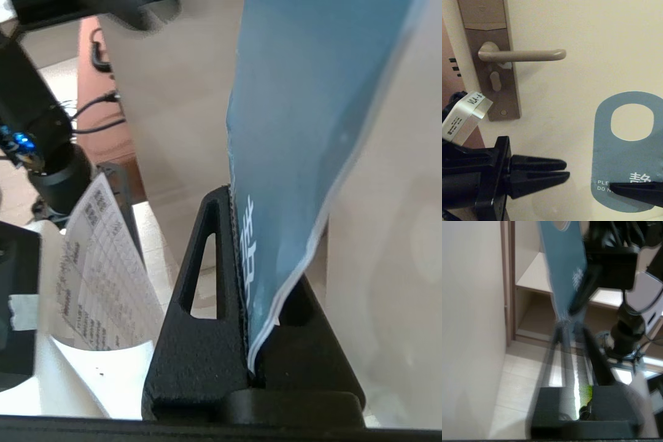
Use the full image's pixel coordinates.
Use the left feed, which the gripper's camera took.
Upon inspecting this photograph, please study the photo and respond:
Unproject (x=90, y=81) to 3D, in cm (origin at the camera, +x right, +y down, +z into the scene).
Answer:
(-35.4, -37.4, 103.0)

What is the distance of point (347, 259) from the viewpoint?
605 mm

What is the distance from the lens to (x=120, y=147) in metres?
0.824

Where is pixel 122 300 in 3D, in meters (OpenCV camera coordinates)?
(-0.088, 0.069, 0.338)

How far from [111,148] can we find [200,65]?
10.15 inches

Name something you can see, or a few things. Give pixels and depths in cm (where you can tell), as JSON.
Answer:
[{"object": "printed paper sheet", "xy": [101, 276], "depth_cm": 30.4}, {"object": "sign", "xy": [292, 122]}]

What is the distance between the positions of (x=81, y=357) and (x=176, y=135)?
653mm

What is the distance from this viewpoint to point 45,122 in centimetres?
47.2

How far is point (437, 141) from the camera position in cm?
32.4

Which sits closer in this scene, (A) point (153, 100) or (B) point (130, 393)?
(B) point (130, 393)

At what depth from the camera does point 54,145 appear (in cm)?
49.7

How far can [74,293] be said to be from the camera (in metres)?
0.251

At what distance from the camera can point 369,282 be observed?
0.573m

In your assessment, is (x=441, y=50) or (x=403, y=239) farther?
(x=403, y=239)

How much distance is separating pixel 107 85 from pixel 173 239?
42.4cm

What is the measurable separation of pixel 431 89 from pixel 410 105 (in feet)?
0.092

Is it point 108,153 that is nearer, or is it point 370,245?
point 370,245

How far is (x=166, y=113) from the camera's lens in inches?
30.37
